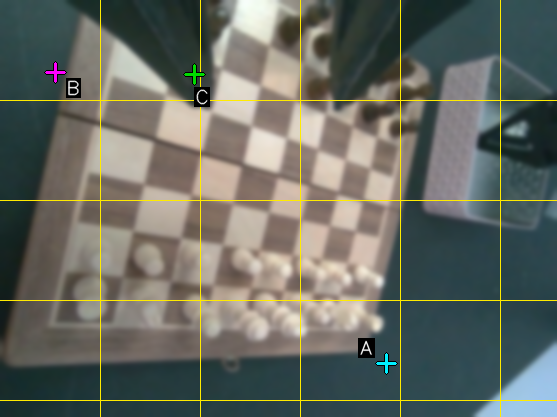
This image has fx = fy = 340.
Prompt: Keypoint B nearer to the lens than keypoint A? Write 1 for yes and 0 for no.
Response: 1

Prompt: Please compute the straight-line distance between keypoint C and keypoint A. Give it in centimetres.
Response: ~40.8 cm

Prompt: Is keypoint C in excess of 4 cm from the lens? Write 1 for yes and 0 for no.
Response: 1

